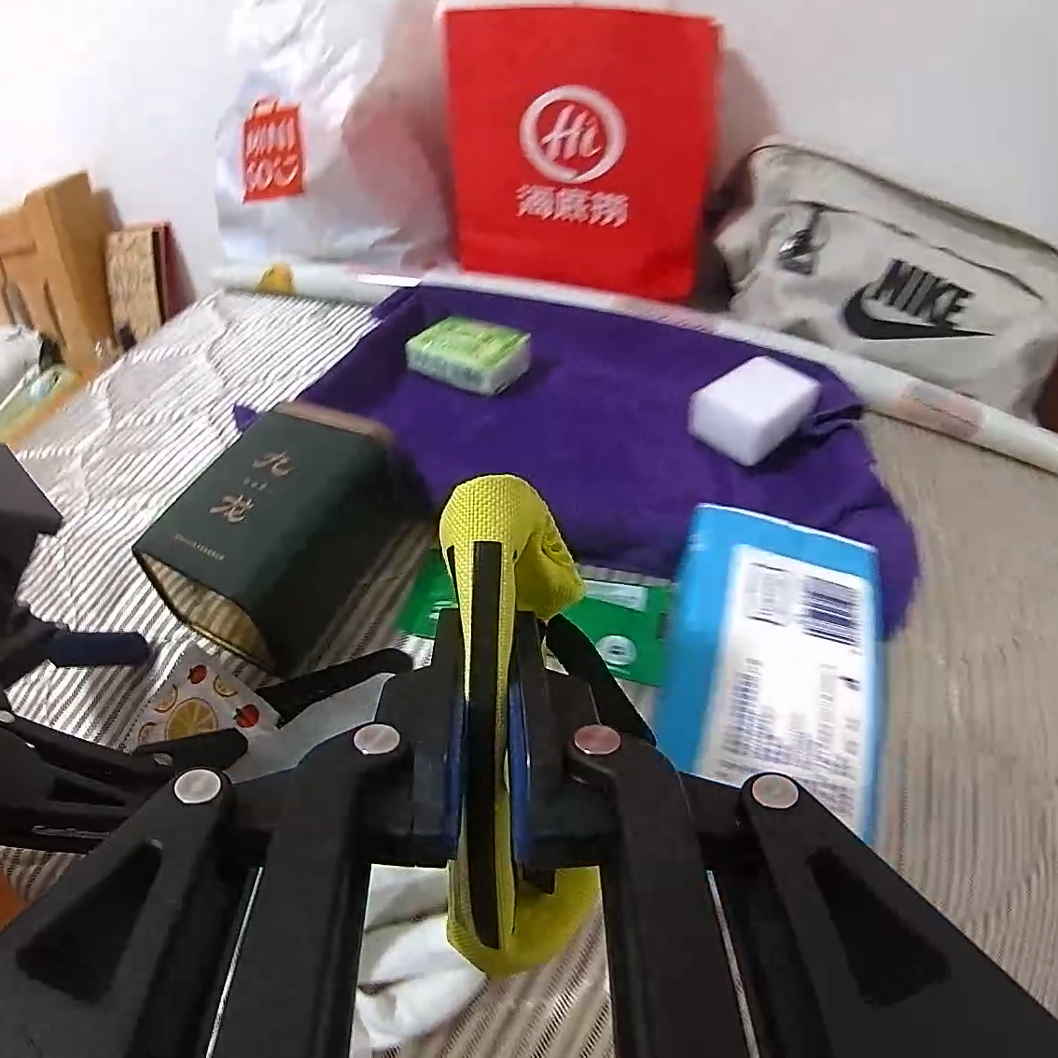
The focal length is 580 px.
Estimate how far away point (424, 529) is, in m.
0.312
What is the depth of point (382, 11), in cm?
37.7
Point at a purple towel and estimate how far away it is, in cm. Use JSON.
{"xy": [614, 404], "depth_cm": 38.5}
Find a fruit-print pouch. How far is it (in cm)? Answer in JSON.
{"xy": [204, 704], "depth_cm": 22.2}
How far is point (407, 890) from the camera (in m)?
0.166
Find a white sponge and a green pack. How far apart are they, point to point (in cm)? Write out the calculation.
White sponge: at (751, 410), depth ≈ 31.4 cm
Green pack: at (471, 349), depth ≈ 38.7 cm
Gap in the image plane ≈ 17.4 cm
Depth gap = 38.7 - 31.4 = 7.3 cm
Straight-line distance = sqrt(gap in the image plane^2 + depth gap^2) = sqrt(17.4^2 + 7.3^2) = 18.9 cm
